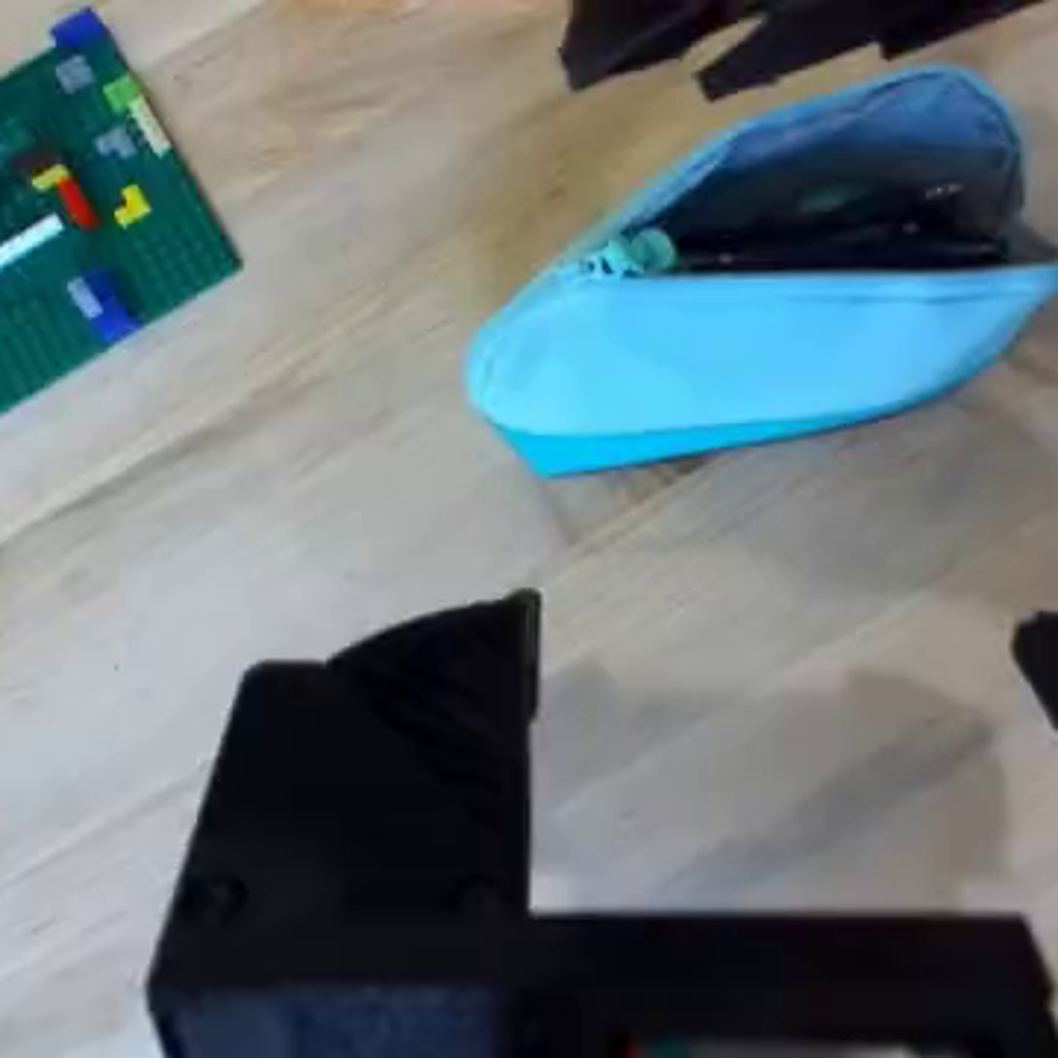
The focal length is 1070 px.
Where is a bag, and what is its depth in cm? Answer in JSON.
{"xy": [786, 280], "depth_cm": 36.9}
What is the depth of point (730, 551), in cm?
45.3
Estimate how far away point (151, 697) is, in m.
0.467
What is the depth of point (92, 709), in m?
0.469
